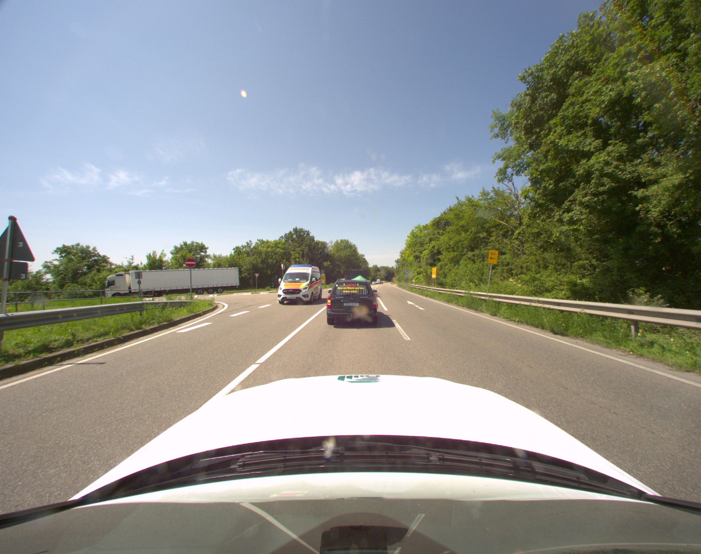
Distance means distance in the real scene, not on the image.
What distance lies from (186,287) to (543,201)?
142 ft

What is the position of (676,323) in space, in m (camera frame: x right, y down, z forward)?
(5.51, 0.81, 4.50)

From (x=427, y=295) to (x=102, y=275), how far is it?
50.2m

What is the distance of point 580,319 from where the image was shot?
634 cm

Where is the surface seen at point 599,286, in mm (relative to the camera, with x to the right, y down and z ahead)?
(9009, 381, 9657)

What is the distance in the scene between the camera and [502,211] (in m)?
22.1

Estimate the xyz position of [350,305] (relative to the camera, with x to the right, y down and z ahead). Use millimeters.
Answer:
(-154, 891, 7963)

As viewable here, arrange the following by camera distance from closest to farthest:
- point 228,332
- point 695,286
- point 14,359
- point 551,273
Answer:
point 14,359, point 228,332, point 695,286, point 551,273

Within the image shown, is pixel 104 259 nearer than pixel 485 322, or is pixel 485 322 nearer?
pixel 485 322

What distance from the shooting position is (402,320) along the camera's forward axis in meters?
9.31

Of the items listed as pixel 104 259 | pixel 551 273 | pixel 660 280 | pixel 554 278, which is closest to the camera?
pixel 660 280

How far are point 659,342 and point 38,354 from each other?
12.2 metres

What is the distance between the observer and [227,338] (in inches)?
263

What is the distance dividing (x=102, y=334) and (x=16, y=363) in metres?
2.20

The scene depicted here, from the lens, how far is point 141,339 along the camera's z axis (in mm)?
6786

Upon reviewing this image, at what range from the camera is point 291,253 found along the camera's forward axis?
63555mm

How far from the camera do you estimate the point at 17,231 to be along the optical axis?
4.90 metres

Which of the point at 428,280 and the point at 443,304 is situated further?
the point at 428,280

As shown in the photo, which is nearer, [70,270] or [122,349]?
[122,349]

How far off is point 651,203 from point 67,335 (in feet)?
48.0

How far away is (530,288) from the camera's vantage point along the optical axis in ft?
41.6

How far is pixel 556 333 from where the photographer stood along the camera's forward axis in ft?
22.2

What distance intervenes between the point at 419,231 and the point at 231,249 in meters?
40.2
